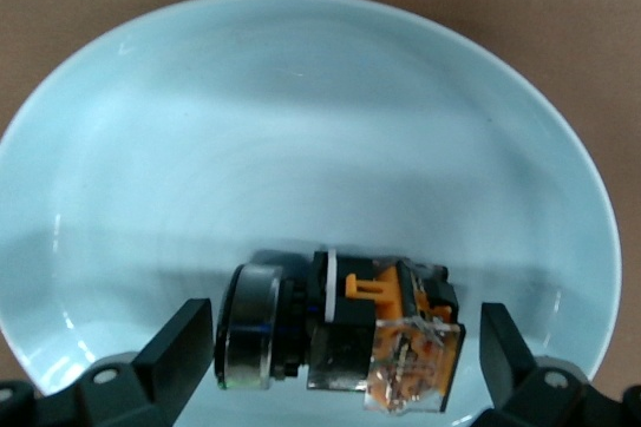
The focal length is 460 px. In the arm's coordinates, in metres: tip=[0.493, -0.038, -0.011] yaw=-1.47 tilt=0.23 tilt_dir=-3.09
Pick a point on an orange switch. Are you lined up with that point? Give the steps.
Orange switch: pixel (342, 334)
Where the gripper would land: (350, 313)
Offset right in the image ~ 0.000 m
Offset up in the image ~ 0.022 m (measured in the arm's xy plane; from this camera angle, the point appears below the landing spot)
Image right, in the arm's axes = (cos(yaw), sin(yaw)) = (cos(-1.47), sin(-1.47)) = (0.101, -0.995)
Image up, in the arm's axes = (-sin(yaw), cos(yaw)) = (0.995, 0.101)
Move = offset right * image right + offset up * image up = 0.000 * (0.101, -0.995) + 0.022 * (0.995, 0.101) = (0.022, 0.002) m
New position = tip + move = (0.493, -0.038) + (0.022, 0.002) = (0.515, -0.036) m
Length of the move = sqrt(0.022**2 + 0.002**2) = 0.022 m
Lined up (within 0.02 m)? 0.022 >= 0.02, so no
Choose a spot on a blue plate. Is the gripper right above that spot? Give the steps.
Blue plate: pixel (142, 157)
Where the gripper would land: (350, 313)
Offset right in the image ~ -0.060 m
Offset up in the image ~ 0.063 m
Image right, in the arm's axes = (cos(yaw), sin(yaw)) = (cos(-1.47), sin(-1.47)) = (0.101, -0.995)
Image up, in the arm's axes = (-sin(yaw), cos(yaw)) = (0.995, 0.101)
Move = offset right * image right + offset up * image up = -0.060 * (0.101, -0.995) + 0.063 * (0.995, 0.101) = (0.057, 0.066) m
New position = tip + move = (0.493, -0.038) + (0.057, 0.066) = (0.550, 0.028) m
Length of the move = sqrt(0.057**2 + 0.066**2) = 0.087 m
Lined up (within 0.02 m)? 0.087 >= 0.02, so no
